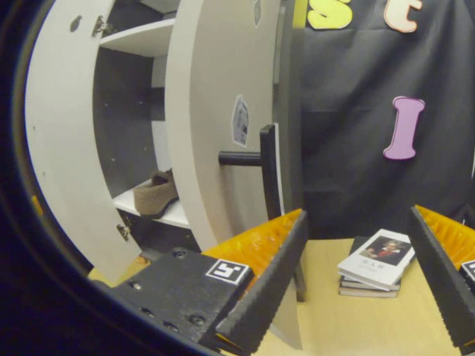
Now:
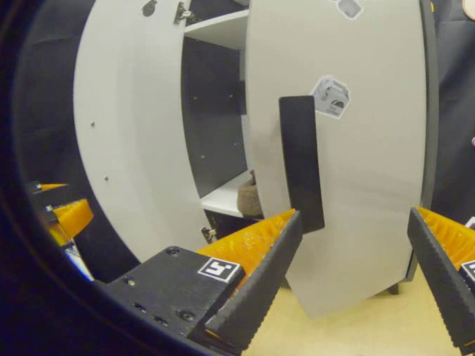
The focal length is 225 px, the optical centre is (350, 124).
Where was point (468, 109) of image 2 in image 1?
[380, 119]
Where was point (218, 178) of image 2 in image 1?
[130, 179]
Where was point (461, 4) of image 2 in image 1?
[383, 12]
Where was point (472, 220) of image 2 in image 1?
[380, 233]
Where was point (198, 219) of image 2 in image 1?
[113, 217]
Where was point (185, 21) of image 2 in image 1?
[102, 33]
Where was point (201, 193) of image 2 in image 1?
[112, 193]
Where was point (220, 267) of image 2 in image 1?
on the gripper
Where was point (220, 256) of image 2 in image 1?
on the gripper
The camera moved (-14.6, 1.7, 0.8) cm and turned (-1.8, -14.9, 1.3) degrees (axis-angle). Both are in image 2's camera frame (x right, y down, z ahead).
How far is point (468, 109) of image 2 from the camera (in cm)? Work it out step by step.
Match in image 1: (380, 119)
Lens distortion: too large to triangulate
Estimated depth ≈ 82.9 cm
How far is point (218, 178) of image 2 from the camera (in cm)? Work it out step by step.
Match in image 1: (130, 179)
Lens distortion: too large to triangulate
Estimated depth ≈ 50.7 cm
